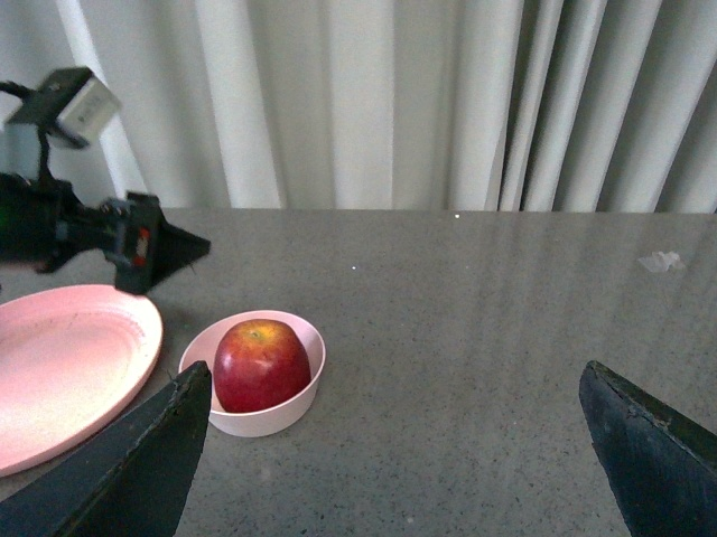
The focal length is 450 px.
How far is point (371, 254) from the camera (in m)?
0.616
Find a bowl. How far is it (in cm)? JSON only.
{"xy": [272, 420], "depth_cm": 35.1}
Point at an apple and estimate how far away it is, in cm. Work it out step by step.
Pixel: (262, 369)
Edge pixels: (251, 320), (268, 407)
Size in the image = sqrt((268 - 251)^2 + (407 - 320)^2) = 89 px
Actual size: about 7.0 cm
Distance = focal length * actual size / size in the image = 450 * 7.0 / 89 = 35.4 cm
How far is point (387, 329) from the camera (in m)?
0.481
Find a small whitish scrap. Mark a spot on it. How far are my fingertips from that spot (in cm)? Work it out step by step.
Where the fingertips would meet: pixel (393, 373), depth: about 10.0 cm
Small whitish scrap: pixel (661, 262), depth: about 59.8 cm
Ahead = object depth - fingertip depth = 59.8 - 10.0 = 49.8 cm
Right of the fingertips: about 40.2 cm
Down from the fingertips: about -3.8 cm
Distance = sqrt(ahead^2 + right^2 + down^2) = sqrt(49.8^2 + 40.2^2 + (-3.8)^2) = 64.1 cm
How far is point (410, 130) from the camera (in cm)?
65.1
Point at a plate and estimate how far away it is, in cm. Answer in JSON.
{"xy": [78, 344], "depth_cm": 45.7}
